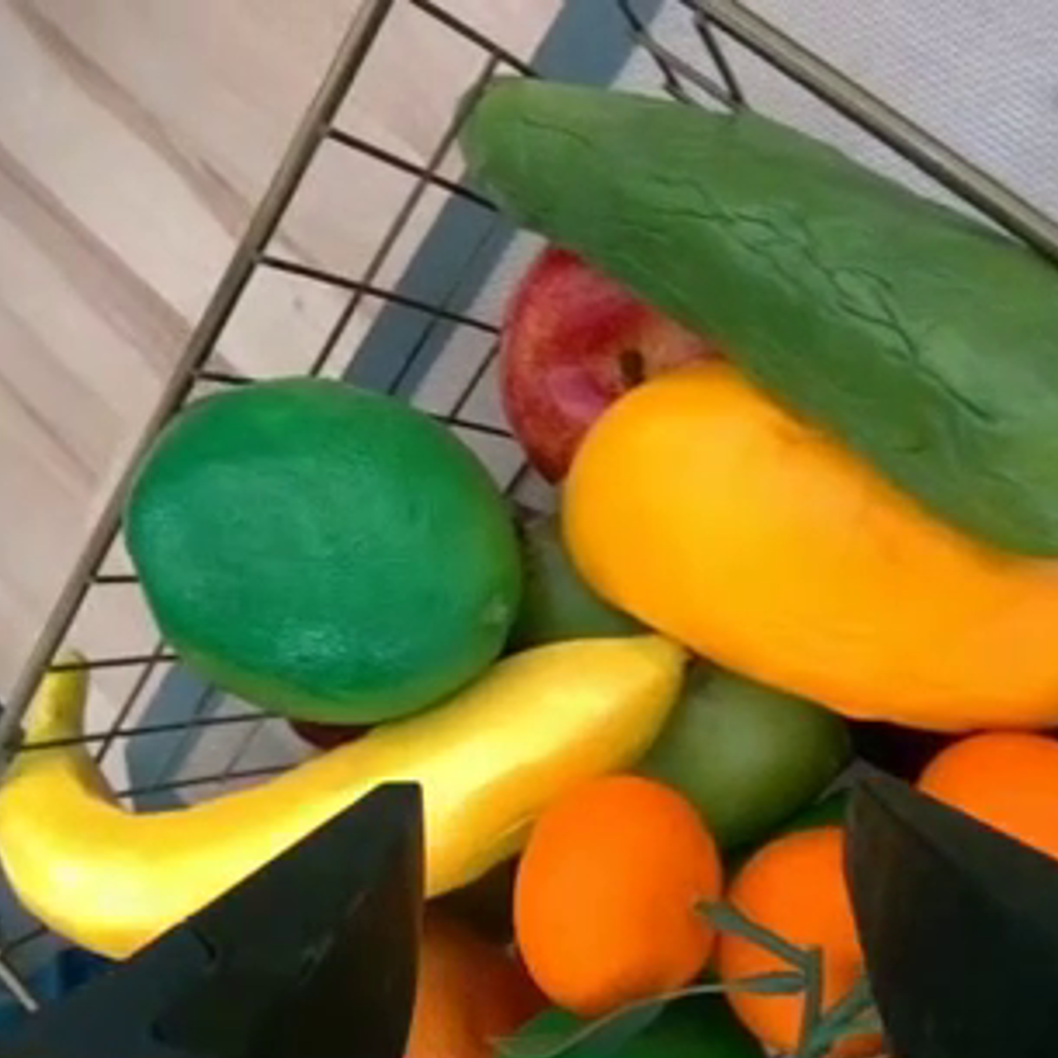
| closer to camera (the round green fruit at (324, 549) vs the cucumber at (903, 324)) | the cucumber |
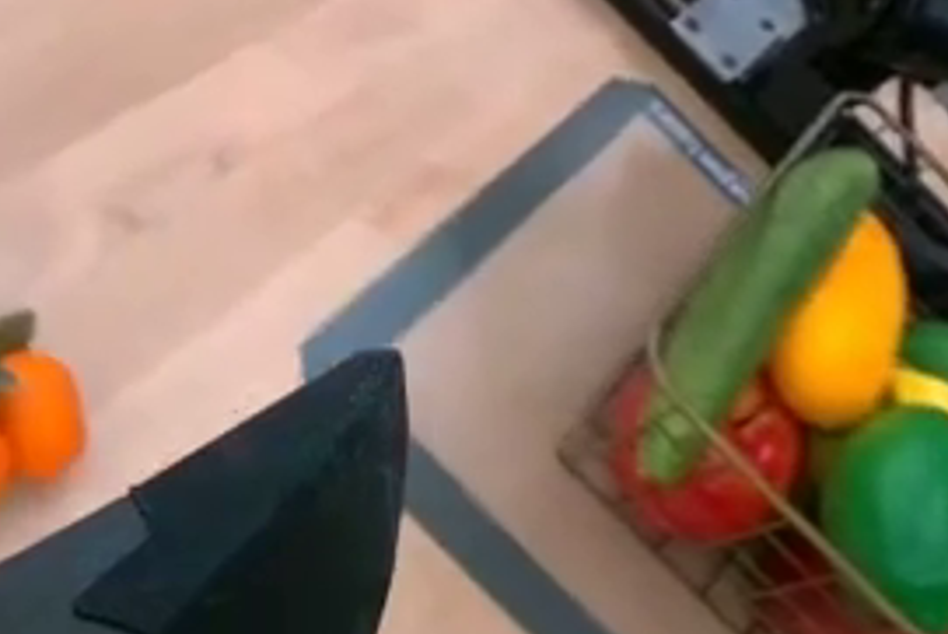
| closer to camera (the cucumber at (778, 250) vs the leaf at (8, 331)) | the leaf |
